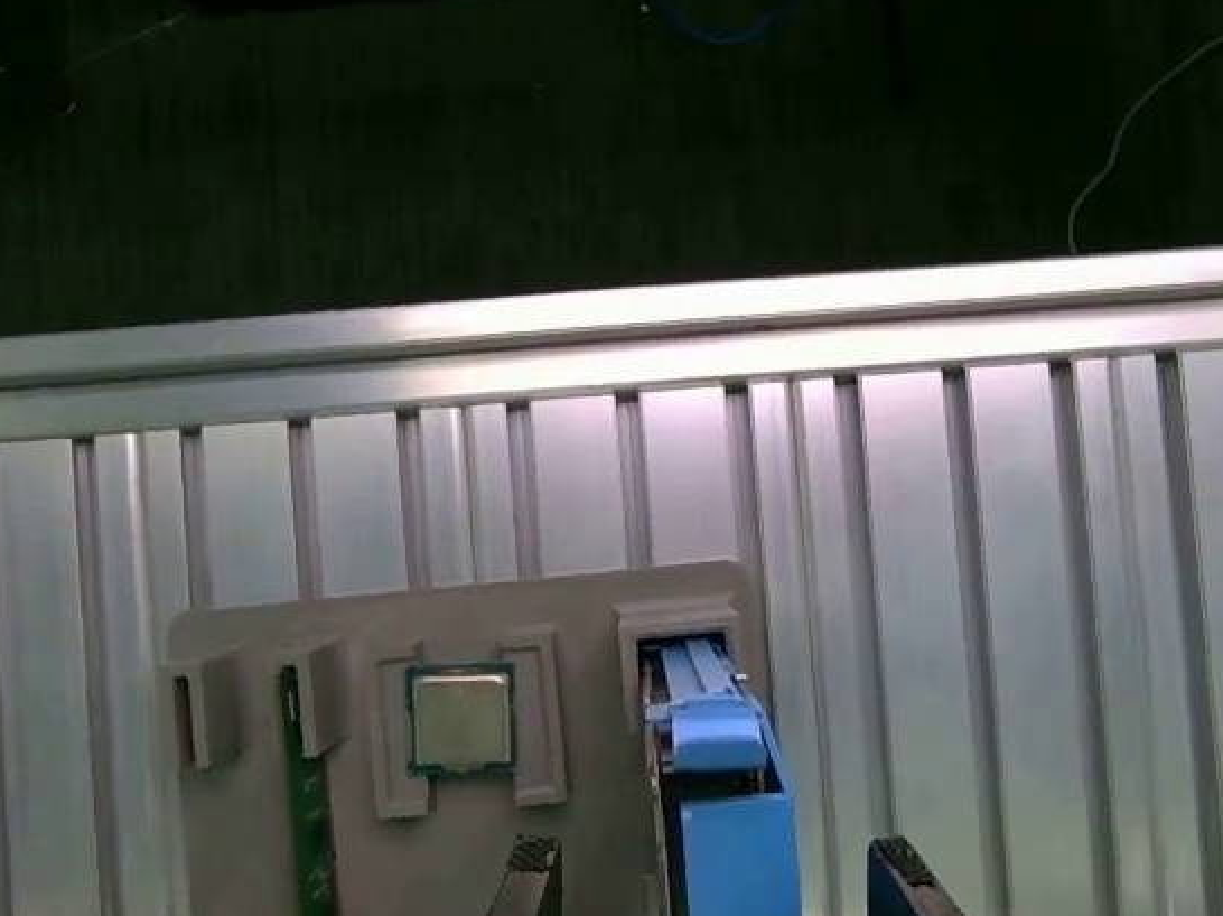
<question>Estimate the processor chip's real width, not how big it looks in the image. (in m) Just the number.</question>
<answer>0.034</answer>
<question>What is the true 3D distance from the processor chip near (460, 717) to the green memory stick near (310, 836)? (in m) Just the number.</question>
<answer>0.062</answer>
